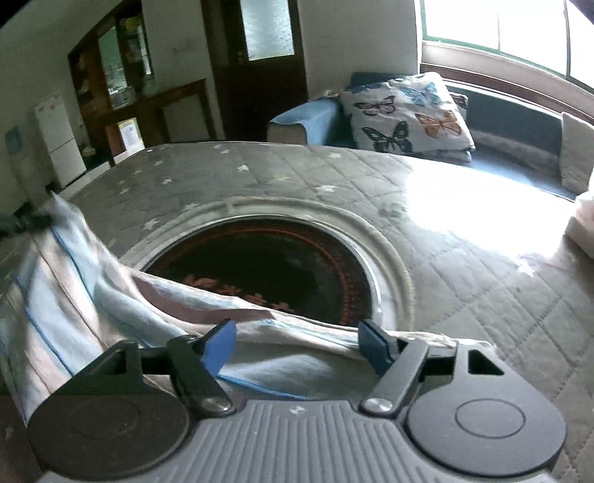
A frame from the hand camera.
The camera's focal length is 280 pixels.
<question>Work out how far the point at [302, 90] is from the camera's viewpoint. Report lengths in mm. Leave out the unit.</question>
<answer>1822</answer>
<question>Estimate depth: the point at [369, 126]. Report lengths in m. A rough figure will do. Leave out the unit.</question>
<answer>1.21</answer>
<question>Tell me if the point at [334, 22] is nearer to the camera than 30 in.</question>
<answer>no</answer>
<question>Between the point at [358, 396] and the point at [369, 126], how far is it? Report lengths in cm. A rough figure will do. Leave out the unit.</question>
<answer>132</answer>
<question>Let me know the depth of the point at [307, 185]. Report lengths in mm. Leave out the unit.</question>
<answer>352</answer>
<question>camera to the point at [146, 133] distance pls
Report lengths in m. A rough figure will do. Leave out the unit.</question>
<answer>2.58</answer>
